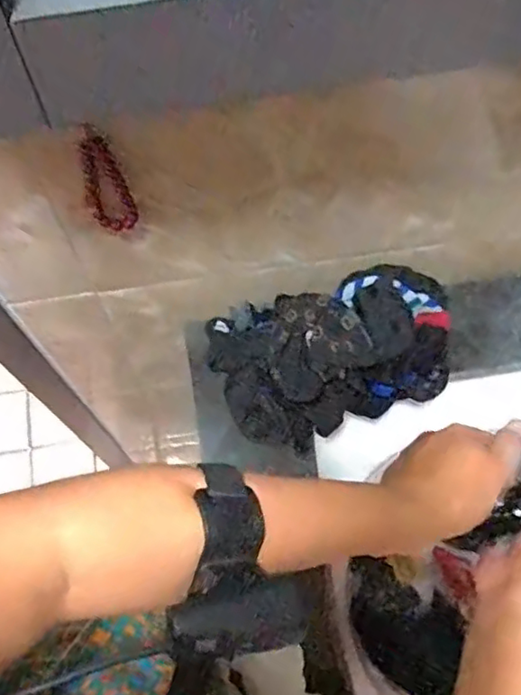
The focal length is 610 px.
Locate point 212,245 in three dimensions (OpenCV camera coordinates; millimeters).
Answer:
(-45, -91, 568)

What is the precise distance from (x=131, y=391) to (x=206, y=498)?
0.543 meters

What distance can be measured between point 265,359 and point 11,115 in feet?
0.960

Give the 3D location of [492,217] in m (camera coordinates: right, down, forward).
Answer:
(0.217, -0.119, 0.605)

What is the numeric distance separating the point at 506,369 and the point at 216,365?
1.000 feet

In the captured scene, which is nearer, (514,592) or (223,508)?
(223,508)

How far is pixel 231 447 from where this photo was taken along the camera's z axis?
23.98 inches

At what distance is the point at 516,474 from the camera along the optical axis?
1.323 feet

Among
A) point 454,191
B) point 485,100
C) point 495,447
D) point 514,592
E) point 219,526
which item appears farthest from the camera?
point 454,191

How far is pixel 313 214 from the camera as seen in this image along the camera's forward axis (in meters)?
0.557

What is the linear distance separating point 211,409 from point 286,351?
10.7cm

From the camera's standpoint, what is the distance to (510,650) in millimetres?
345

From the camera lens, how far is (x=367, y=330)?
0.557m

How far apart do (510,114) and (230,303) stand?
30.0cm

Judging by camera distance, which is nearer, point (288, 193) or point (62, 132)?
point (62, 132)

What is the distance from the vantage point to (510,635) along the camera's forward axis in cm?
34.8

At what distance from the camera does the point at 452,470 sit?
1.307 ft

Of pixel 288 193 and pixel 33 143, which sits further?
pixel 288 193

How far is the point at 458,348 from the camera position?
0.670 metres

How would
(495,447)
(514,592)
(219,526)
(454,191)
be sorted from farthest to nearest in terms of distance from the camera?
(454,191) > (495,447) > (514,592) > (219,526)

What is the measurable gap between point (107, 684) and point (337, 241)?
16.63 inches

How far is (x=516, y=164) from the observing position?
0.539 metres

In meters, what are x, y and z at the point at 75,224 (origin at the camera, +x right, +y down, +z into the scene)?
(-0.151, -0.097, 0.499)
